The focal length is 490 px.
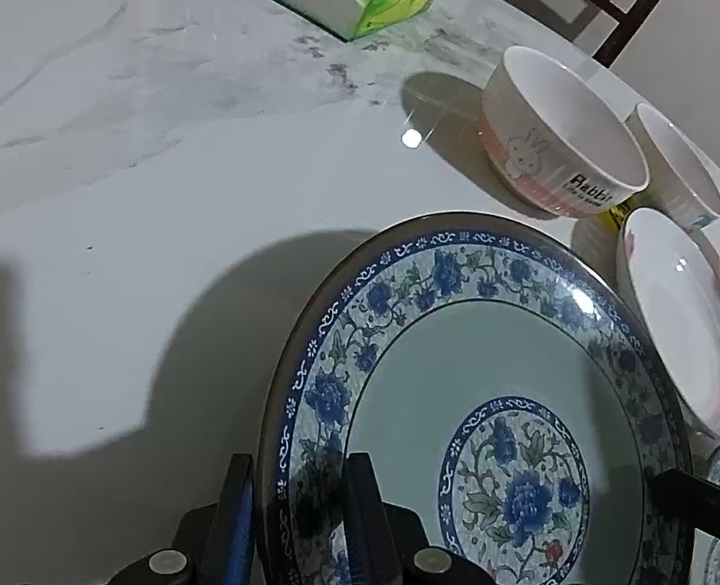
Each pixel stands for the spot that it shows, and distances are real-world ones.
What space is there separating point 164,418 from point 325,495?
0.210ft

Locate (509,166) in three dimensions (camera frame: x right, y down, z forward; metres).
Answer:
(0.084, -0.071, 0.259)

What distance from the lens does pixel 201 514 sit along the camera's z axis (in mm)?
90

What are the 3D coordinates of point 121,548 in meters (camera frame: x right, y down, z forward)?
(-0.072, 0.078, 0.122)

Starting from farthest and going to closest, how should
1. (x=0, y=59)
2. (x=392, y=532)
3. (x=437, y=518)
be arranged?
1. (x=0, y=59)
2. (x=437, y=518)
3. (x=392, y=532)

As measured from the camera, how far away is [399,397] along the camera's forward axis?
0.149 meters

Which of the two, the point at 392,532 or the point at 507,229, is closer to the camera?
the point at 392,532

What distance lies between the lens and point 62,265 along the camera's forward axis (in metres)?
0.158

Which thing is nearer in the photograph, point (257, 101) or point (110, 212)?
point (110, 212)

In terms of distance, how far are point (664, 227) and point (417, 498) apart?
0.999 ft

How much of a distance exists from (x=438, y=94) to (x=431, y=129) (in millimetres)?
46

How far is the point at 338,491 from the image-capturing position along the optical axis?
12.3 centimetres

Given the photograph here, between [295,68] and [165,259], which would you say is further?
[295,68]

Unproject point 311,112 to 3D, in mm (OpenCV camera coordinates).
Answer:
(-24, -98, 251)

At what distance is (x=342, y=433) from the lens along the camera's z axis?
0.432 ft

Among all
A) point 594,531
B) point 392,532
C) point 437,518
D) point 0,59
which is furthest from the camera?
point 0,59

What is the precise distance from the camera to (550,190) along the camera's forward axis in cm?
25.1

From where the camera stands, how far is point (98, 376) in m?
0.145

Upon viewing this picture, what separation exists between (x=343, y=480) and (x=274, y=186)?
14.4 centimetres

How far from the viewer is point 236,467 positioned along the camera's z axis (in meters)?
0.106

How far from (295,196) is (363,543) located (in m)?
0.165

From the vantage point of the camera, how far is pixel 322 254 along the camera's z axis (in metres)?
0.207

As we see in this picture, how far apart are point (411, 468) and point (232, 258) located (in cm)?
10.5
